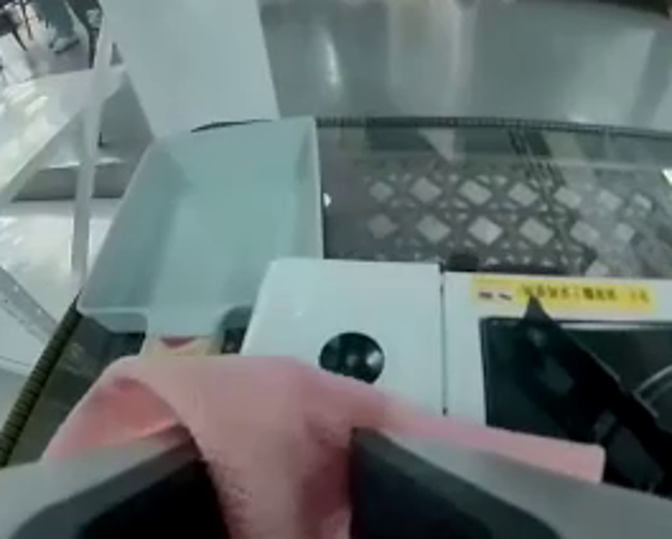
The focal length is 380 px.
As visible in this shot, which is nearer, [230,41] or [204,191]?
[204,191]

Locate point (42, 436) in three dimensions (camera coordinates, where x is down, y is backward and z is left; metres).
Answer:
(0.106, -0.185, 0.175)

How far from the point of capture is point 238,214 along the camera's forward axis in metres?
0.321

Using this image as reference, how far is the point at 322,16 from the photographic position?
1.995 metres

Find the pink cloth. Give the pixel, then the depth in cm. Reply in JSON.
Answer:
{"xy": [255, 471], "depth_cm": 9.6}

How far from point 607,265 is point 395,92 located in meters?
1.381

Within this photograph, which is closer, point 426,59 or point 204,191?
point 204,191

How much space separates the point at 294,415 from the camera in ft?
0.341

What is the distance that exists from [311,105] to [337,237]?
1319 mm

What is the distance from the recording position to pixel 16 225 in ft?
3.667

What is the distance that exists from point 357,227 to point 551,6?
8.448 ft

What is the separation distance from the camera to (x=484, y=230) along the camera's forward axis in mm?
299

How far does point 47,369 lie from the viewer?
0.217 m

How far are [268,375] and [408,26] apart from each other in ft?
7.253

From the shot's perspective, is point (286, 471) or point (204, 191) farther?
point (204, 191)

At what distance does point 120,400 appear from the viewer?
0.102 m

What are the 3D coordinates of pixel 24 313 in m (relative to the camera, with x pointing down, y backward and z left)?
(0.077, -0.475, 0.472)

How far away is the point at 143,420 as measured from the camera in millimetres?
100
